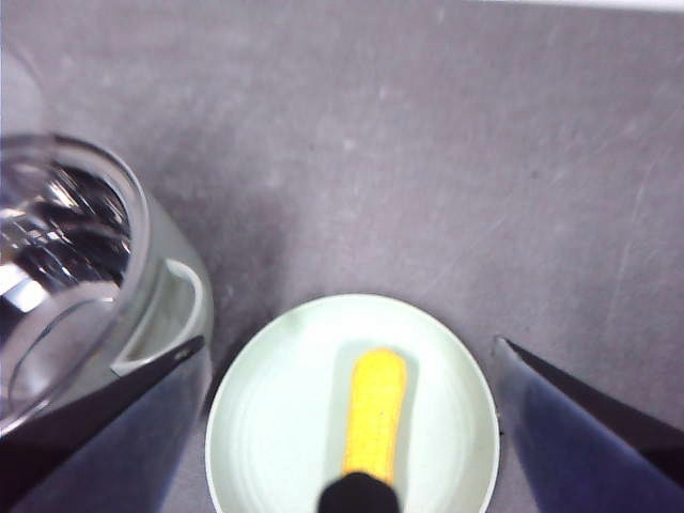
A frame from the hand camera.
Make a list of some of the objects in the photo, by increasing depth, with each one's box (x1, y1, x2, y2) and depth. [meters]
1. yellow corn cob: [343, 348, 406, 485], 0.330 m
2. light green plate: [206, 295, 499, 513], 0.354 m

